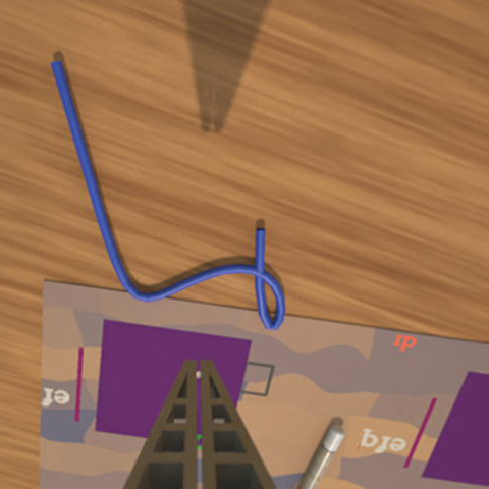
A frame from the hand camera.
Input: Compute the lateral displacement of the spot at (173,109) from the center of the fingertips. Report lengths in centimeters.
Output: Left: 1 cm.
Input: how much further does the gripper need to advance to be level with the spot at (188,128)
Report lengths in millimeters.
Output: 78 mm.
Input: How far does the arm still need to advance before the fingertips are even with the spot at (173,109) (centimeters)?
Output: 8 cm.
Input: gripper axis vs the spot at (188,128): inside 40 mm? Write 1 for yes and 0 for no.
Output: 0
